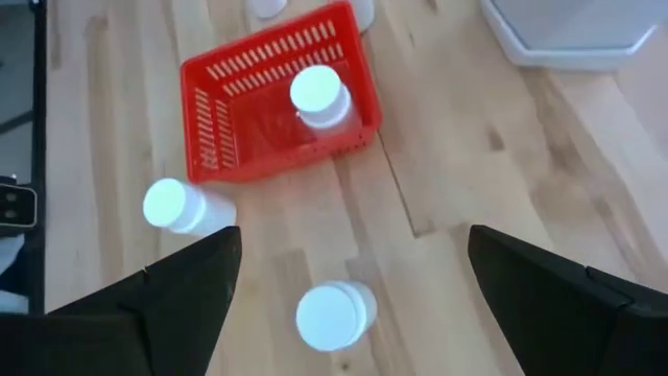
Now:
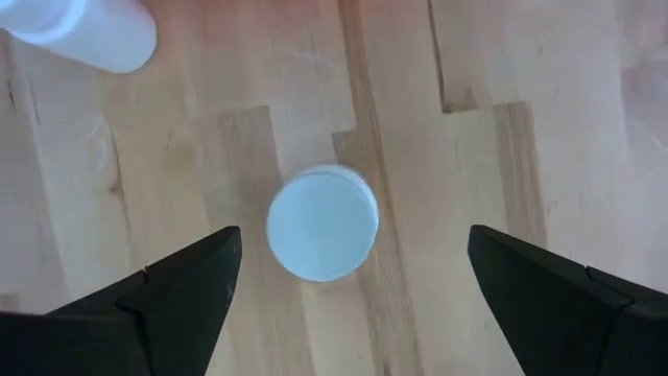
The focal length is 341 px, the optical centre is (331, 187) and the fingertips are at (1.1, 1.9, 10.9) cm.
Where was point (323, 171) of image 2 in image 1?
[326, 284]
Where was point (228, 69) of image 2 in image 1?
[276, 228]
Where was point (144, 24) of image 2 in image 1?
[230, 211]
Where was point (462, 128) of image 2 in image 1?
[430, 246]
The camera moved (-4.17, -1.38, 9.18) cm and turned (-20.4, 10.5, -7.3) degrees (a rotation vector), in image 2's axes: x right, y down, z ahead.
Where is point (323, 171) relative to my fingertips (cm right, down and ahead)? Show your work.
In image 1: (326, 284)
Lens distortion: small
Without the rotation = (326, 284) rotated by (20.4, -10.5, 7.3) degrees = (259, 155)
Disparity in x = 259 - 323 = -64 px
Pixels from centre = 259 - 331 = -72 px
Depth = (focal length * move right - pixels from centre * move ahead) / disparity = (341 * (-4.17) - (-72) * 9.18) / (-64) = (-1421.97 - (-660.96)) / (-64) = -761.01 / (-64) = 11.9 cm
Right of the camera = (x - centre x) * depth / focal length = (323 - 331) * 11.9 / 341 = -0.3 cm
Down from the camera = (y - centre y) * depth / focal length = (171 - 187) * 11.9 / 341 = -0.6 cm
From the fingertips = (right, down, depth) - fingertips = (-0.3, -0.6, 11.9) - (1.1, 1.9, 10.9) = (-1.4, -2.5, 1.0) cm
Would closing now pinch that exact spot? no
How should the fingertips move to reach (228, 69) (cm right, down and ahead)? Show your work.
In image 1: (276, 228)
Lens distortion: small
Without the rotation = (276, 228) rotated by (20.4, -10.5, 7.3) degrees = (209, 91)
Disparity in y = 91 - 69 = 22 px
Pixels from centre = 91 - 187 = -96 px
Depth = (focal length * move down - pixels from centre * move ahead) / disparity = (341 * (-1.38) - (-96) * 9.18) / 22 = (-470.58 - (-881.28)) / 22 = 410.7 / 22 = 18.7 cm
Right of the camera = (x - centre x) * depth / focal length = (228 - 331) * 18.7 / 341 = -5.6 cm
Down from the camera = (y - centre y) * depth / focal length = (69 - 187) * 18.7 / 341 = -6.5 cm
From the fingertips = (right, down, depth) - fingertips = (-5.6, -6.5, 18.7) - (1.1, 1.9, 10.9) = (-6.7, -8.4, 7.8) cm
Would closing now pinch that exact spot? no
